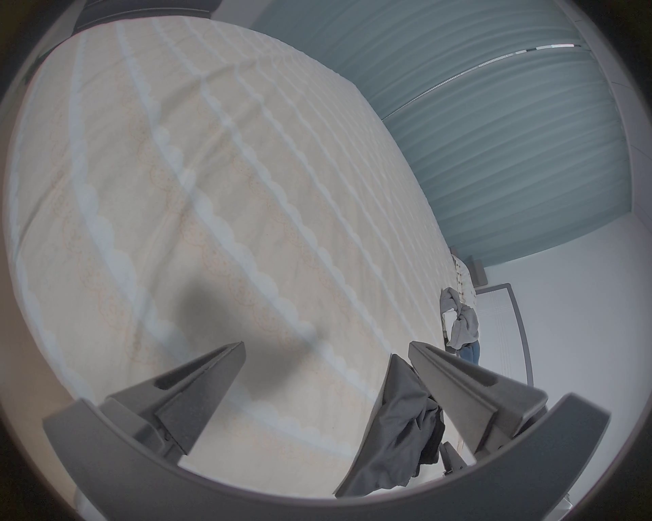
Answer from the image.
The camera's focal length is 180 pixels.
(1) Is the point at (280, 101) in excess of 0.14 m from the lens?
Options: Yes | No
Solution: Yes
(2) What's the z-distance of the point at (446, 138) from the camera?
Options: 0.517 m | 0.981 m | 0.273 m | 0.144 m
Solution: 0.981 m
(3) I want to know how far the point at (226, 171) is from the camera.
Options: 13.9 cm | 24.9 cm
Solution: 13.9 cm
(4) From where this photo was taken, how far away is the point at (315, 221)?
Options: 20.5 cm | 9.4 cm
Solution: 20.5 cm
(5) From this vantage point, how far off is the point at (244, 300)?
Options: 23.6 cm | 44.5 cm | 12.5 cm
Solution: 12.5 cm
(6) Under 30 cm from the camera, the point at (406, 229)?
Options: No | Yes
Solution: No
